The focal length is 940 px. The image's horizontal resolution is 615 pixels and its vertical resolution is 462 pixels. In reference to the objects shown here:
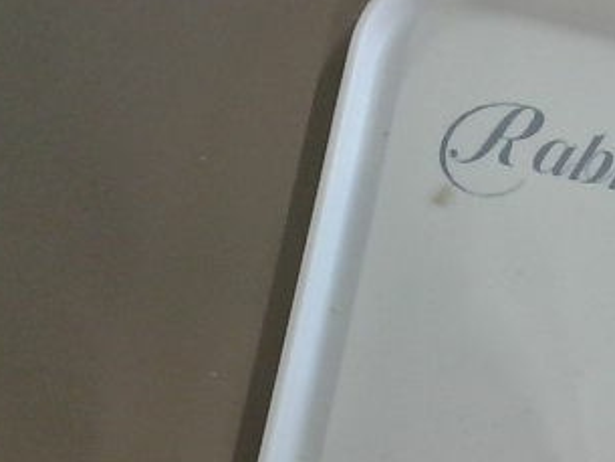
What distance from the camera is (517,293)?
0.246 m

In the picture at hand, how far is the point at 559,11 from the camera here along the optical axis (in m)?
0.256

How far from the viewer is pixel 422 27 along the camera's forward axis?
0.837 ft

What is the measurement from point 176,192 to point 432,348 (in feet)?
0.256

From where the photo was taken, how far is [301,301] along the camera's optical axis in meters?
0.238

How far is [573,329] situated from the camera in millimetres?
244

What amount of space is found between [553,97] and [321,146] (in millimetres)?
65

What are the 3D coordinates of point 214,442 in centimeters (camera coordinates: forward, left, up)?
(24.1, 2.3, -5.3)

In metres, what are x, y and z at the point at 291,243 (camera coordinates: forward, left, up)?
(0.248, 0.004, -0.003)

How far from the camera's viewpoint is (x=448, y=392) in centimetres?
24.2

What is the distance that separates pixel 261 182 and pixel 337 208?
0.071 feet

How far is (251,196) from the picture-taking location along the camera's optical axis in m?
0.250

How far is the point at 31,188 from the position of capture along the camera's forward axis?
250 mm

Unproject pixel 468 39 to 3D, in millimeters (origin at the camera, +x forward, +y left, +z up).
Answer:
(256, -44, 53)

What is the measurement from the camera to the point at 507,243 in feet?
0.813

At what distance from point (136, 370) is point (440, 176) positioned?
9.3 centimetres

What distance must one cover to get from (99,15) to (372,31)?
0.072m

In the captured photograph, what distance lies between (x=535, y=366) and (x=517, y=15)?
0.097 meters
